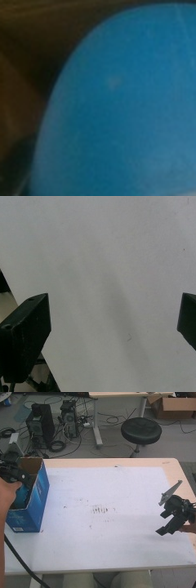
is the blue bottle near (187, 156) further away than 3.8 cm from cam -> Yes.
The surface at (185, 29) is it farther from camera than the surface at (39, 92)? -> No.
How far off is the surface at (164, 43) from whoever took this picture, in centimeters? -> 9.6 cm.
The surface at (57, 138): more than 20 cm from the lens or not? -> No.
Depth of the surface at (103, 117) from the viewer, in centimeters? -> 8.7 cm.
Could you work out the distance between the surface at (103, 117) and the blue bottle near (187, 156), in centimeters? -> 2.0 cm.
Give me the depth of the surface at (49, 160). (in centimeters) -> 9.0 cm.
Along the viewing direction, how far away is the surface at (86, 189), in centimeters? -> 8.0 cm.
